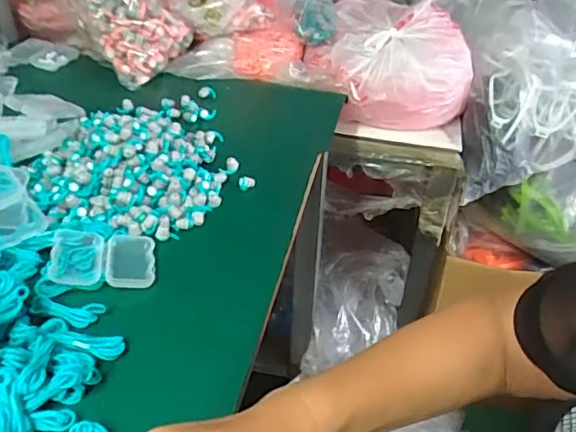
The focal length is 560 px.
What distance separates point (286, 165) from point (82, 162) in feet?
1.188

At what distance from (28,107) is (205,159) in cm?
19.5

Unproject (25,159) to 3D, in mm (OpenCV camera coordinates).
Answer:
(-253, -54, 579)

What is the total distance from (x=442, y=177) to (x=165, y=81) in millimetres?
411

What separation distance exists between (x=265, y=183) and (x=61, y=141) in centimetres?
33.8

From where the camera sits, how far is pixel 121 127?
556 mm

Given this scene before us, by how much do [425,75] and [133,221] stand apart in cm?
44.8

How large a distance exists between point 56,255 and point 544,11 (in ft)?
2.537

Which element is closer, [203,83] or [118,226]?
[118,226]

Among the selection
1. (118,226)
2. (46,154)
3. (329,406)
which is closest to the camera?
(329,406)

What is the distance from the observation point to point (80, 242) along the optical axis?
48.5 centimetres

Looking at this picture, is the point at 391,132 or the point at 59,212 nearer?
the point at 59,212

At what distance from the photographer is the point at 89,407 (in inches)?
15.07

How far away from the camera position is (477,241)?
3.164ft

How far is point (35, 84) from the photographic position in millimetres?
757

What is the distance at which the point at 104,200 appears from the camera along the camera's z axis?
523 millimetres

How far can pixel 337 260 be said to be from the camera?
1.041 meters

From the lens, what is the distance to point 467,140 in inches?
31.54

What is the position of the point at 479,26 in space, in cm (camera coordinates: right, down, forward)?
(32.9, -32.5, 93.5)

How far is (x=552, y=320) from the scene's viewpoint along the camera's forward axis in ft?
1.074

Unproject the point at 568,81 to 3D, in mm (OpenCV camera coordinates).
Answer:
(416, -200, 791)

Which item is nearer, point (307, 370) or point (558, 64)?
point (558, 64)

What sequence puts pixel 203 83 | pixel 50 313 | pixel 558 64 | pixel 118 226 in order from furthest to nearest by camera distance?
pixel 558 64 > pixel 203 83 > pixel 118 226 > pixel 50 313
